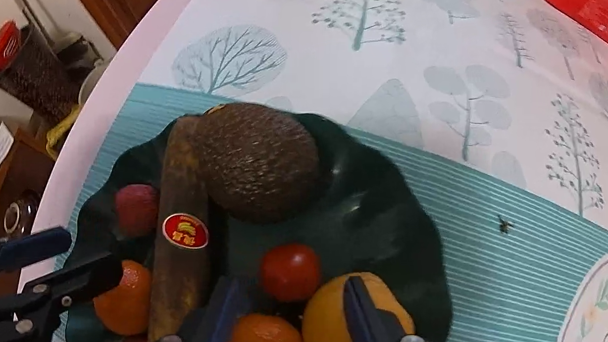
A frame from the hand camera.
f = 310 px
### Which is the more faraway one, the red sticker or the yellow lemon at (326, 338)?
red sticker

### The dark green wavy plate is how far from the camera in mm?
175

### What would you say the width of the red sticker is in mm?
18

